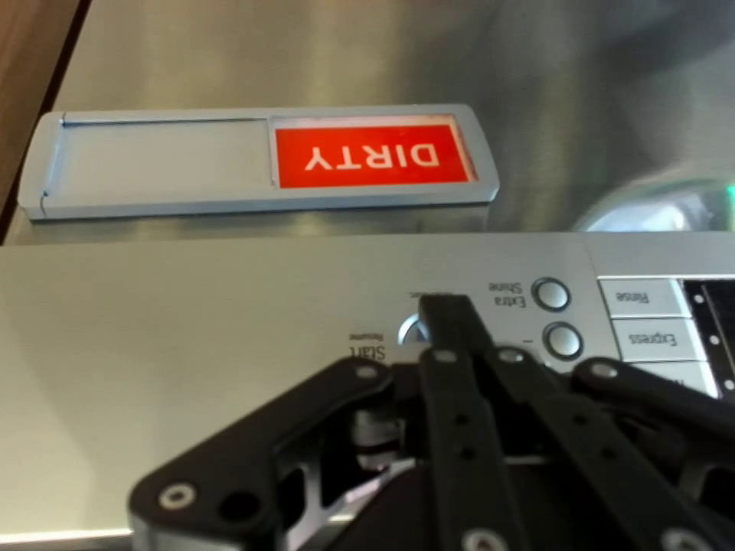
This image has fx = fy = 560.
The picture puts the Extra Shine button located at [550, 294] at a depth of 0.189m.
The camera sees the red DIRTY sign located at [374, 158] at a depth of 0.225m.
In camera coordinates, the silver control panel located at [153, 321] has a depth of 0.173m.
